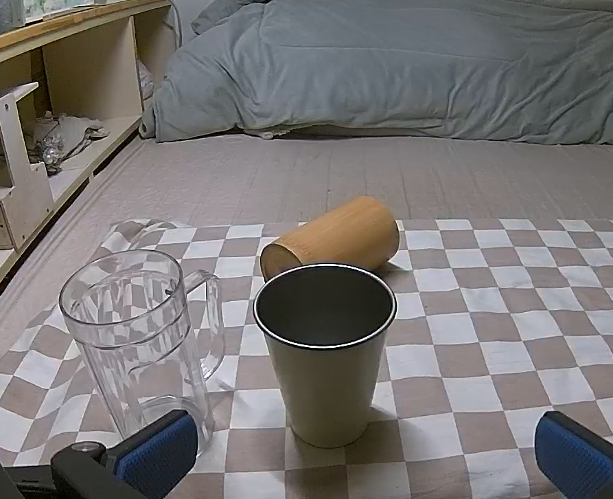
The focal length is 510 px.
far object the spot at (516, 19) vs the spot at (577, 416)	The spot at (516, 19)
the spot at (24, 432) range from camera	37 cm
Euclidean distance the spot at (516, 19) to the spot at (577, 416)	117 cm
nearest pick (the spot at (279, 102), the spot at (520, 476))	The spot at (520, 476)
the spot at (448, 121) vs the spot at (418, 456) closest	The spot at (418, 456)
